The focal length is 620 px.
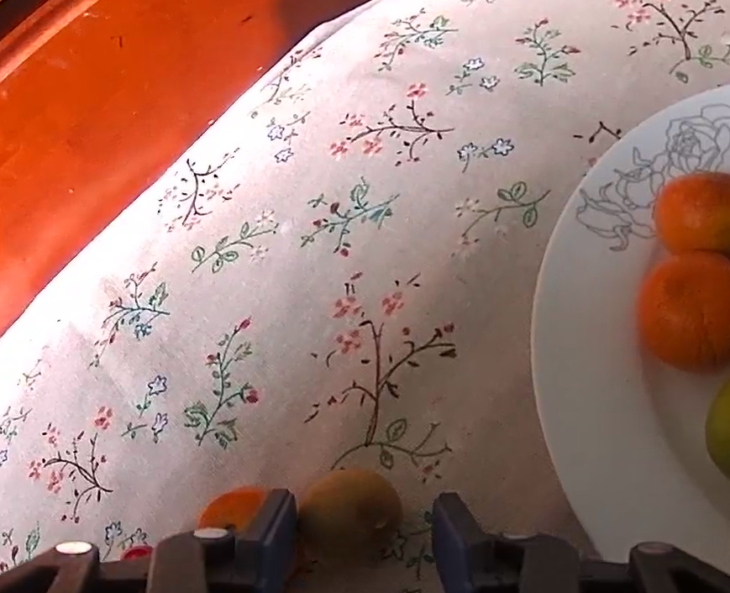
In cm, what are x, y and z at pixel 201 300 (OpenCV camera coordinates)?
(-7.1, 0.1, 26.6)

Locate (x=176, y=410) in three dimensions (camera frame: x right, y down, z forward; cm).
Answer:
(-7.3, 4.3, 23.3)

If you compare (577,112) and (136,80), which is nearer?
(577,112)

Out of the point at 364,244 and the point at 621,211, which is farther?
the point at 364,244

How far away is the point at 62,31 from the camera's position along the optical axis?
280 mm

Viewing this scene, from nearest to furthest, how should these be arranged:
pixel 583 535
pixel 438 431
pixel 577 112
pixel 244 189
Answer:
pixel 583 535 < pixel 438 431 < pixel 577 112 < pixel 244 189

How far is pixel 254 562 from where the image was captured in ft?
0.313

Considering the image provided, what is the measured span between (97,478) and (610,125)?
248 mm

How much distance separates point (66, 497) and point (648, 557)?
22.9 centimetres

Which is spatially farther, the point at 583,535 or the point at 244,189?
the point at 244,189

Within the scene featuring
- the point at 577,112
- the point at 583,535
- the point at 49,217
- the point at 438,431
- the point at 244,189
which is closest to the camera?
the point at 583,535

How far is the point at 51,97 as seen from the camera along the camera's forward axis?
0.295 m

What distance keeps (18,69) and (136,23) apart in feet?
0.224

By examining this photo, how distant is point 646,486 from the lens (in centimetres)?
13.8

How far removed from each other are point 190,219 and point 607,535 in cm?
24.8

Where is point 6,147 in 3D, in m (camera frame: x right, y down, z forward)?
(-0.192, -0.085, 0.292)

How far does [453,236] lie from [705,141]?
0.098 m

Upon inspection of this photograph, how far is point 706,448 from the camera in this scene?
14.1cm

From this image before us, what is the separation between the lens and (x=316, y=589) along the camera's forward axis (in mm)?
167

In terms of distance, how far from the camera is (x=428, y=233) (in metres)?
0.233

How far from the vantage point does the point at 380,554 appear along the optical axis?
0.543 ft

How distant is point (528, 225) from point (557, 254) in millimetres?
33

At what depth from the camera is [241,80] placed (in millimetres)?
355
